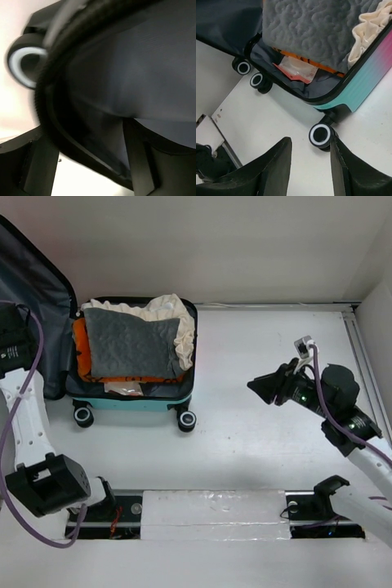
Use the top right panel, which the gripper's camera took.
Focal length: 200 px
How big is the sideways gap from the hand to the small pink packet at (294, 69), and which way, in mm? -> 59 mm to the left.
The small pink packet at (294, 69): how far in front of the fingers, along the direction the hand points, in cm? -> ~38.0 cm.
